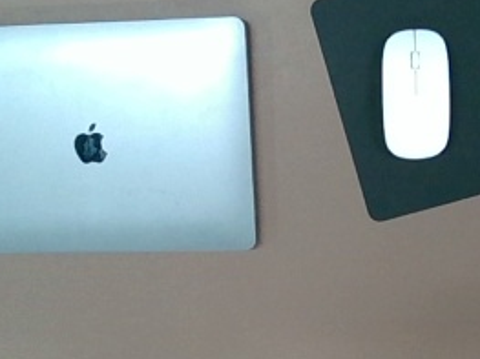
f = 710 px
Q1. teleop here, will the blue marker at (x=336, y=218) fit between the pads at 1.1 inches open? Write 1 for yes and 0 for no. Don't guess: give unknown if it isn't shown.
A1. unknown

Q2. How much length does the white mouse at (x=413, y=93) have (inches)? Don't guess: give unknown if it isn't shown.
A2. 4.4

